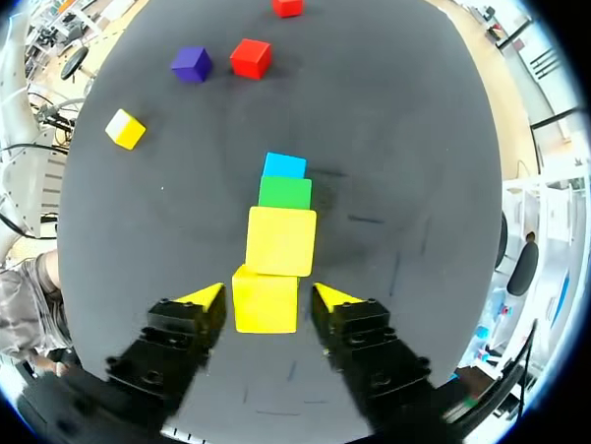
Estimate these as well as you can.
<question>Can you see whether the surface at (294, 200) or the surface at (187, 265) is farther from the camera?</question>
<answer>the surface at (187, 265)</answer>
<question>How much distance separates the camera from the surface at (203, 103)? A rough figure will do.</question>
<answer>17 cm</answer>
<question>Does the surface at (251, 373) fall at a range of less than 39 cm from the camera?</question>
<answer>yes</answer>
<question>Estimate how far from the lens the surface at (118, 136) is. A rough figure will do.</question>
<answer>14 cm</answer>
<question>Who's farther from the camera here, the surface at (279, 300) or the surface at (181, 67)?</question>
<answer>the surface at (181, 67)</answer>
